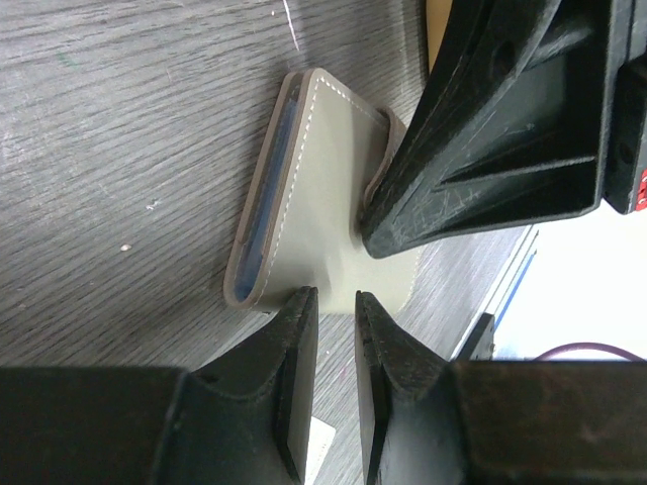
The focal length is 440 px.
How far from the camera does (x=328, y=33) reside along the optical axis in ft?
0.505

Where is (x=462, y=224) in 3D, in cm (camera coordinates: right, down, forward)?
(5.0, -0.6, 15.6)

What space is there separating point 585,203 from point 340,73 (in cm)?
9.8

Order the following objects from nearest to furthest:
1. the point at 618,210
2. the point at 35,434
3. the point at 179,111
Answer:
1. the point at 35,434
2. the point at 179,111
3. the point at 618,210

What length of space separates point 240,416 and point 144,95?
0.281 feet

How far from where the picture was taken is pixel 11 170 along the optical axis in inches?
3.41

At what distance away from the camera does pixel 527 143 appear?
13.7 cm

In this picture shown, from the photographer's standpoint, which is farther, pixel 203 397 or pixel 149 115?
pixel 149 115

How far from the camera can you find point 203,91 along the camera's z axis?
118 millimetres

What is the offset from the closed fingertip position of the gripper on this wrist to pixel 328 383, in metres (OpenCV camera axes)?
(-0.001, 0.047, 0.053)

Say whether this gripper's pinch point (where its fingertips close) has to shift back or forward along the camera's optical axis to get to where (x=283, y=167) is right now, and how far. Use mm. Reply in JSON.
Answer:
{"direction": "back", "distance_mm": 19}

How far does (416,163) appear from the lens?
139mm

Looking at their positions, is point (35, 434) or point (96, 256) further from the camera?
point (96, 256)

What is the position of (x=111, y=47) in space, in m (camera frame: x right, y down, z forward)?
(-0.046, -0.043, 0.097)

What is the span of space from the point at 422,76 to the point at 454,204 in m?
0.098

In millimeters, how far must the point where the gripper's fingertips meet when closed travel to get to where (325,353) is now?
55

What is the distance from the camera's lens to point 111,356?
4.39 inches

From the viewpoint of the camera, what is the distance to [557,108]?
13.0 cm

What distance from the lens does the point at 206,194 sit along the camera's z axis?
0.125 m

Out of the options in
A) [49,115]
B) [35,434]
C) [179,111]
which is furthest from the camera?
[179,111]

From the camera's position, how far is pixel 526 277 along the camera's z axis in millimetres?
541

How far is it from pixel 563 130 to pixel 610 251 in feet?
1.567

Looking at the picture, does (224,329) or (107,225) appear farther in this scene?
(224,329)

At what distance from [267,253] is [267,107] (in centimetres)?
4.6

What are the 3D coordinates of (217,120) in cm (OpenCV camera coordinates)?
(-2.9, -3.4, 12.3)

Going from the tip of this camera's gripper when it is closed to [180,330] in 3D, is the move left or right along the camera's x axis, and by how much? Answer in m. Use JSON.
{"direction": "left", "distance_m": 0.045}

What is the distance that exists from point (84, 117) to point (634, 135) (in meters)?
0.137
